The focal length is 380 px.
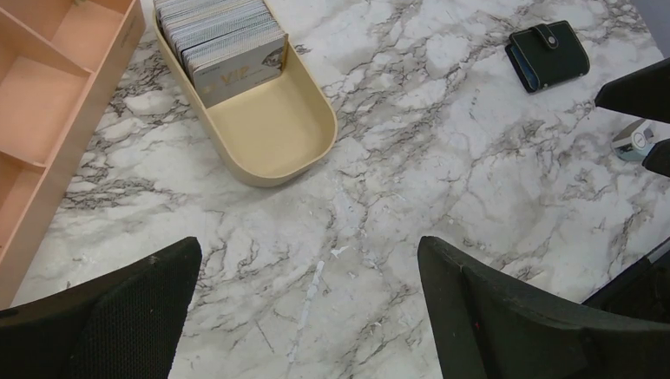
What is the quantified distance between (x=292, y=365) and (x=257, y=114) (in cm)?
22.8

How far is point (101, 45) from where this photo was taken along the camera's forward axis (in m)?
0.324

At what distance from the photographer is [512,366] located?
0.255 feet

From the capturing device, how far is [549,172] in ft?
1.514

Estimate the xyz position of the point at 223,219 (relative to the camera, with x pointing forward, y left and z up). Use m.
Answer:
(0.327, 0.098, -0.027)

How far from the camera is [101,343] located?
0.081m

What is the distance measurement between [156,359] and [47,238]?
243 mm

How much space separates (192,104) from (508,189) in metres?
0.349

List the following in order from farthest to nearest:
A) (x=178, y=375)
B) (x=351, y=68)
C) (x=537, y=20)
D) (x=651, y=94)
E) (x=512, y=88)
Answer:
1. (x=537, y=20)
2. (x=512, y=88)
3. (x=351, y=68)
4. (x=178, y=375)
5. (x=651, y=94)

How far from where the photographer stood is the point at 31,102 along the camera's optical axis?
0.911ft

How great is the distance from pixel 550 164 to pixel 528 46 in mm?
151

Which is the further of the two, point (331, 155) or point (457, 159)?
point (457, 159)

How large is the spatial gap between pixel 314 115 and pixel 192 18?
0.429 ft

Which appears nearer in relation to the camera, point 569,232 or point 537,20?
point 569,232

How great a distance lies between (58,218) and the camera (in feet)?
0.941

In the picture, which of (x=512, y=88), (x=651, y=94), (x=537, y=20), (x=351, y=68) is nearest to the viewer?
(x=651, y=94)

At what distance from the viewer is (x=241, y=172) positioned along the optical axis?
0.306 m

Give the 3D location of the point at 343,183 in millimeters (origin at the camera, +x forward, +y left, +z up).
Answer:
(371, -8, 6)

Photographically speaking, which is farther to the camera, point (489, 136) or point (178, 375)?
point (489, 136)

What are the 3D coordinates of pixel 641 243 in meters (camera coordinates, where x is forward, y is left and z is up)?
(0.482, -0.392, -0.069)

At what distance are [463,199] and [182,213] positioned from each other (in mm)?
286

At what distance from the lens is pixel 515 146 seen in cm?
45.3

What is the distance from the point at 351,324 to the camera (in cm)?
34.1
